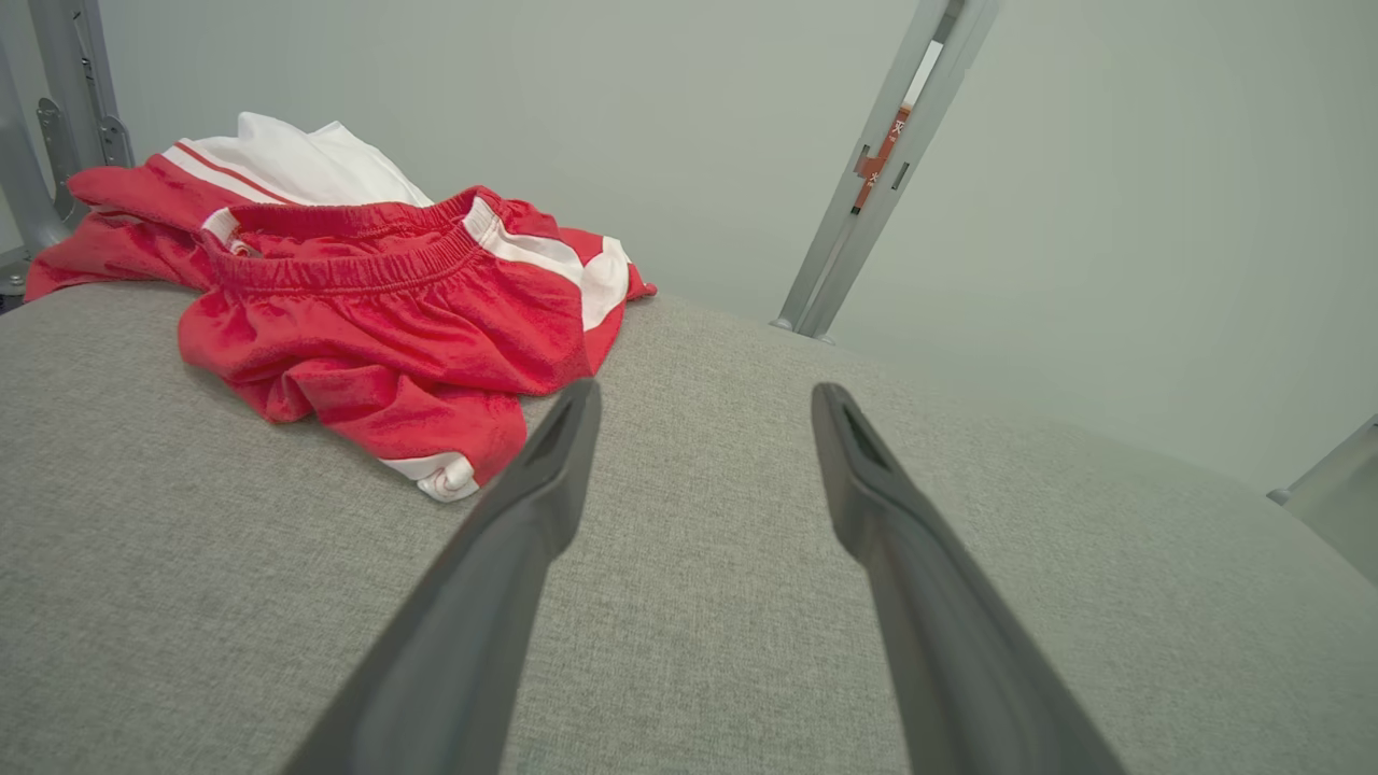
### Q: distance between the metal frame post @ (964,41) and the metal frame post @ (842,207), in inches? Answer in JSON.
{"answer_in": 8.8}

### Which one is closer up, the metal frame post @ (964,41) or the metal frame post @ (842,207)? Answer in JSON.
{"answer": "metal frame post @ (964,41)"}

